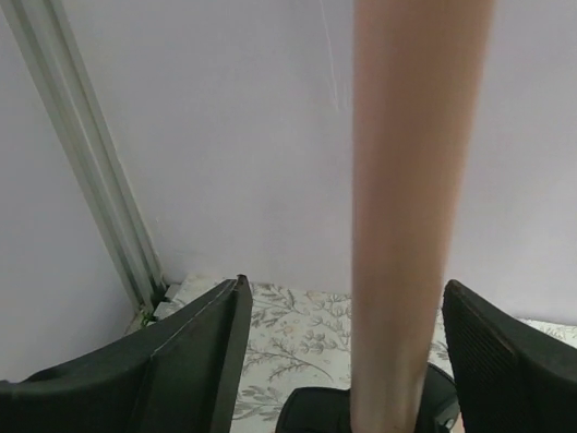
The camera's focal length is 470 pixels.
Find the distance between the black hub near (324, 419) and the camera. Looks like 14.3 cm.
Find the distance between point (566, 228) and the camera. Looks like 40.3 cm.
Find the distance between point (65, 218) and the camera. Looks like 46.2 cm.
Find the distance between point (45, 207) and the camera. Looks like 43.9 cm.
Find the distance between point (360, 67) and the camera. Looks like 6.5 cm.
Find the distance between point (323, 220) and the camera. Looks like 47.7 cm.
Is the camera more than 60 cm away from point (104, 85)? No
